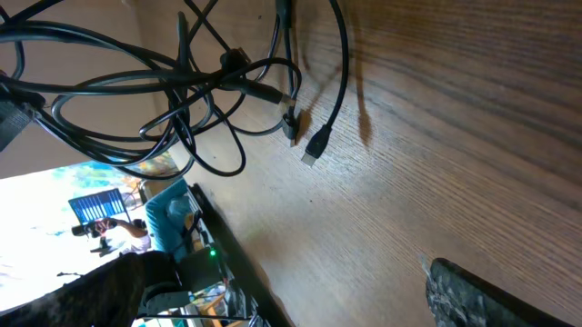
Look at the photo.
Query: Please say if the plug at (318, 142) is on the left or right of the tool.
A) right
B) left
Result: A) right
Query: how far in front of the tool tip is the plug at (318, 142), along the approach
A) 240 millimeters
B) 130 millimeters
Result: B) 130 millimeters
